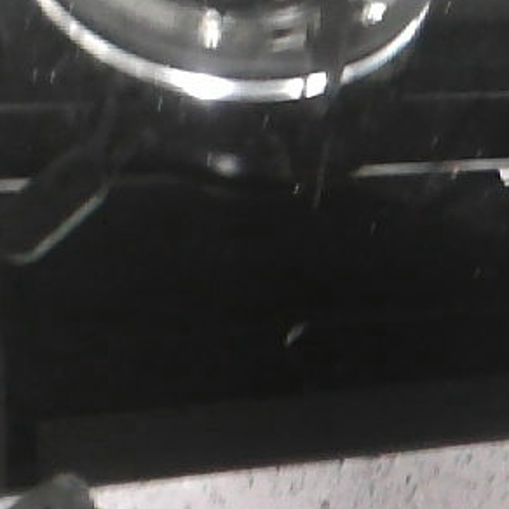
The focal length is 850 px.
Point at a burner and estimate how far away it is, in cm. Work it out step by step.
Location: (206, 35)
Edge pixels: (70, 37), (412, 37)
Span in pixels = 412 - 70 = 342 px
Actual span: about 13.8 cm
Depth = focal length * actual span / span in pixels = 850 * 13.8 / 342 = 34.3 cm
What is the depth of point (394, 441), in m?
0.283
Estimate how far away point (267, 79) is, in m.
0.334
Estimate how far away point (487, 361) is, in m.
0.302
